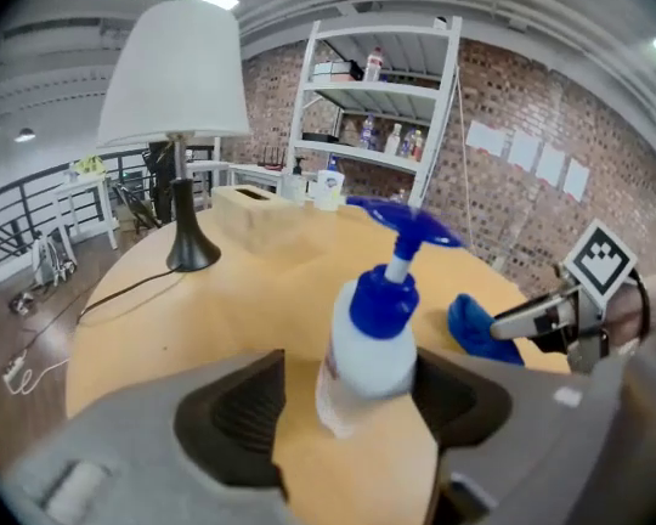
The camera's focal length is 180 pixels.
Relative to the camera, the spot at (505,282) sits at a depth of 41.7 cm.
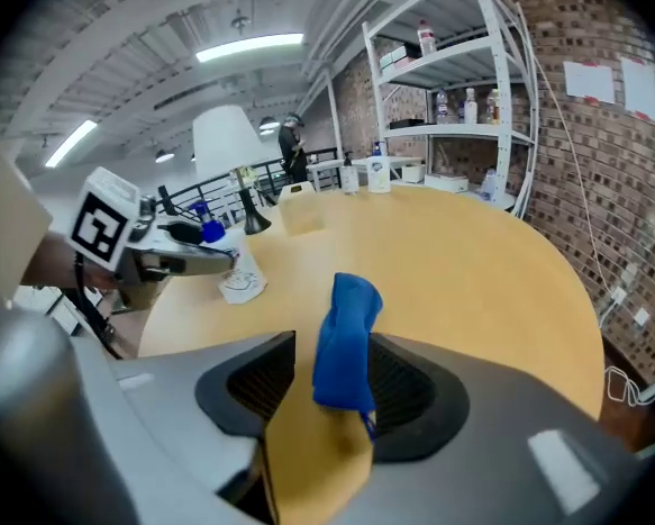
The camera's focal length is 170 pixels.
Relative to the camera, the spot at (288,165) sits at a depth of 219.4 cm.
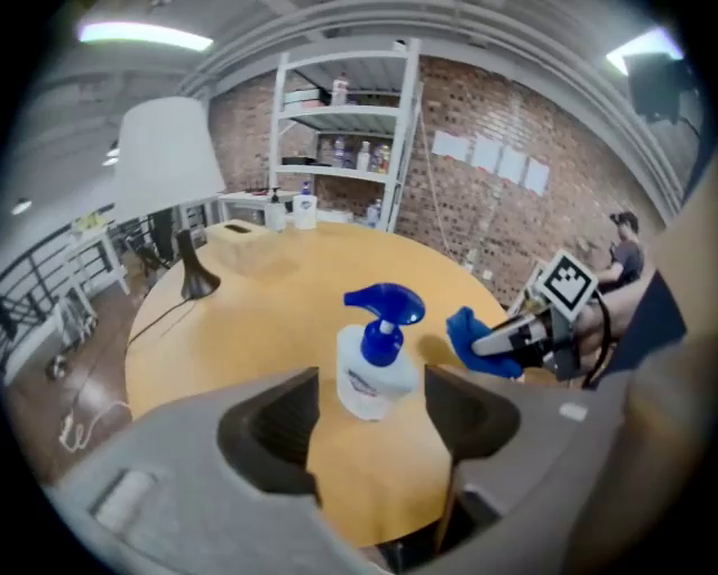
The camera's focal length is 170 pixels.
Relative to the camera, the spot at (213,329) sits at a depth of 21.9 cm.
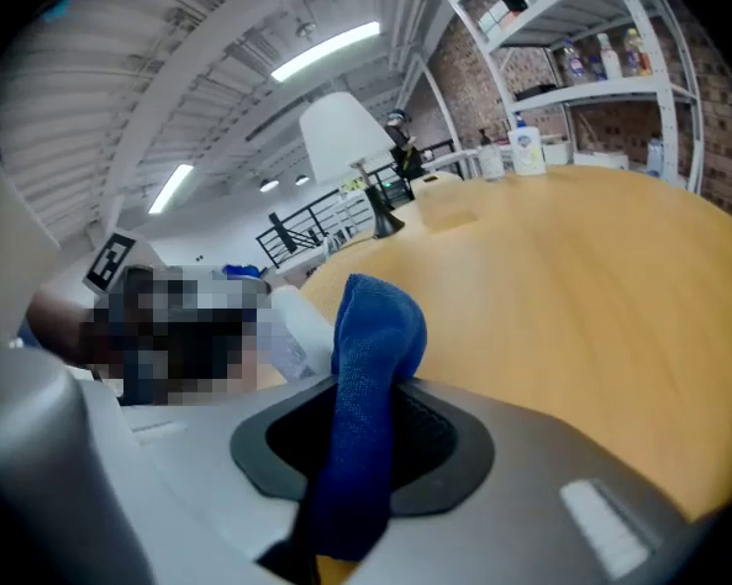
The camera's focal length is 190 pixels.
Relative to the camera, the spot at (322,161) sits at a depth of 34.4 cm.
